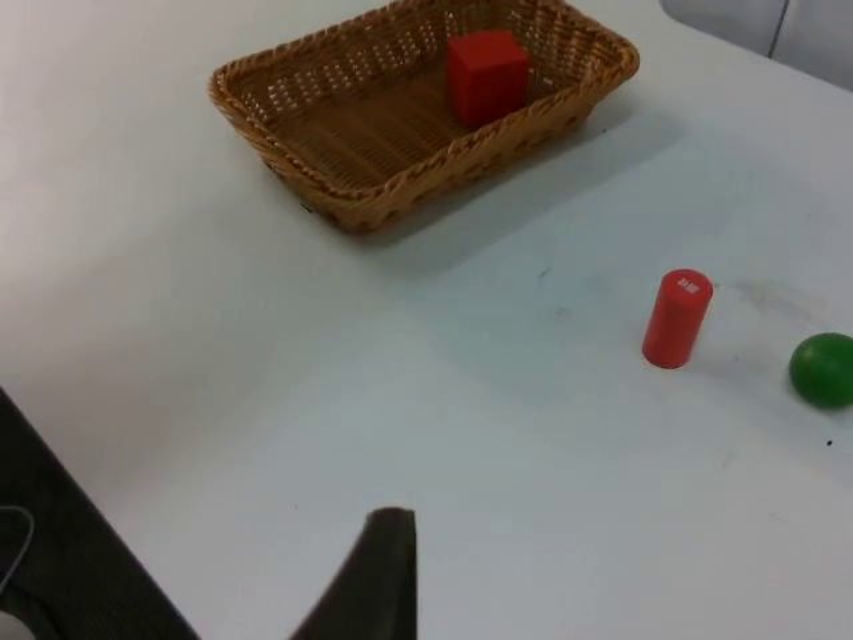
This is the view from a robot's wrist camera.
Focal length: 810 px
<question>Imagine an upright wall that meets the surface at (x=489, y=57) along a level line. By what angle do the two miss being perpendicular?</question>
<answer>~3 deg</answer>
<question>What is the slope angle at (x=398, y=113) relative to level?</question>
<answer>~0 deg</answer>
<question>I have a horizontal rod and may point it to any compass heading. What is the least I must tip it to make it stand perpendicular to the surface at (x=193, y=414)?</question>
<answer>~90 deg</answer>
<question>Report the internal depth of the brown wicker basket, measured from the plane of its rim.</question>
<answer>~5.3 centimeters</answer>
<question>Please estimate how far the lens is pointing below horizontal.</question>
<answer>~47 deg</answer>
